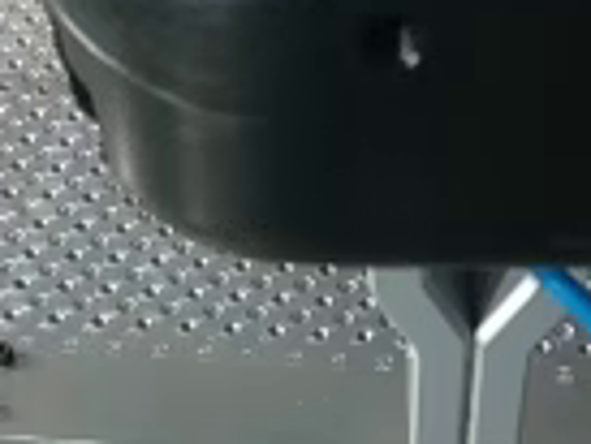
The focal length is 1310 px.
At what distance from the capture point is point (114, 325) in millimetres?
592

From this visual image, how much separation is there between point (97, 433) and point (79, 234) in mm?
121

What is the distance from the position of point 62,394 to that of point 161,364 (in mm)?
44

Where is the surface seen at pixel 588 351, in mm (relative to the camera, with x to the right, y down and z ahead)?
(131, 57, 576)

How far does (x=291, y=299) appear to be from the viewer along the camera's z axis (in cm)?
60.2

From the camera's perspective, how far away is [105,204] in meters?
0.651

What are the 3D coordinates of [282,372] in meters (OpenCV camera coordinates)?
(-0.006, 0.066, 0.570)

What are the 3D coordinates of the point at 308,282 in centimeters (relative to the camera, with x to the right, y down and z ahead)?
(0.6, 2.8, 61.0)

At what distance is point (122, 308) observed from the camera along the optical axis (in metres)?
0.601

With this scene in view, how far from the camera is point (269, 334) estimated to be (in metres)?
0.587

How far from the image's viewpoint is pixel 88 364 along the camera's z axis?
0.577 metres

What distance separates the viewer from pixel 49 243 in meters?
0.632

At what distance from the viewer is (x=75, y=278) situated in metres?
0.615

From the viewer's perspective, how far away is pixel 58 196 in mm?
655
